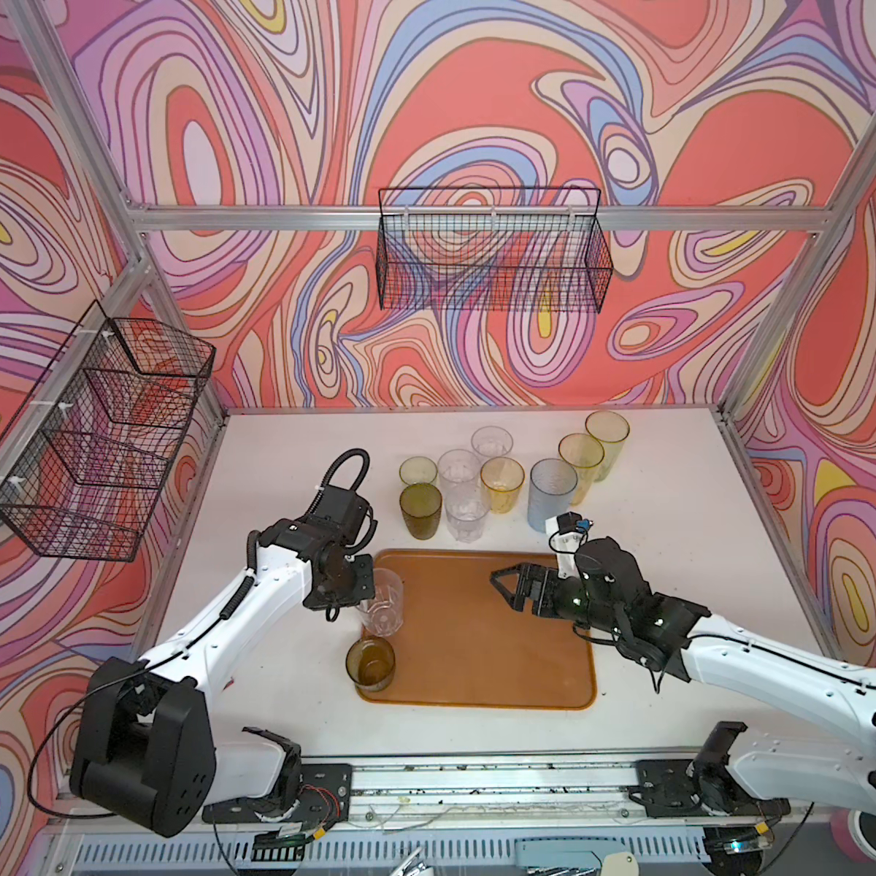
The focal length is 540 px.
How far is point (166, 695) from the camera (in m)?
0.415
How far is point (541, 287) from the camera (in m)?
1.043
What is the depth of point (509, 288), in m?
1.048
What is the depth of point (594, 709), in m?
0.821
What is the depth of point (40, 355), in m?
0.726
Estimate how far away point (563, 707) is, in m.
0.831
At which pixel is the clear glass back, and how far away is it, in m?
(489, 441), 1.125 m
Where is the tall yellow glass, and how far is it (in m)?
(584, 452), 1.043 m
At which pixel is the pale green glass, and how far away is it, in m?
(413, 470), 1.038 m
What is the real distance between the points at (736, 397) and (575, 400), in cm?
36.1
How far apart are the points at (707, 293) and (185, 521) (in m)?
1.145
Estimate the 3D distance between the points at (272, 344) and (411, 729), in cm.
79.6
